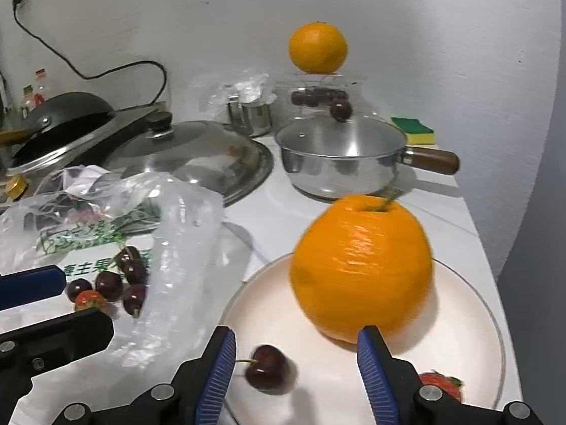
If you cropped rows off the top of the photo one at a time, which of the wooden handle @ [439, 161] or the large orange @ [360, 268] would disappear first?

The wooden handle

If the photo is cropped starting at the lower edge, would the wooden handle @ [439, 161] be removed before the large orange @ [360, 268]?

No

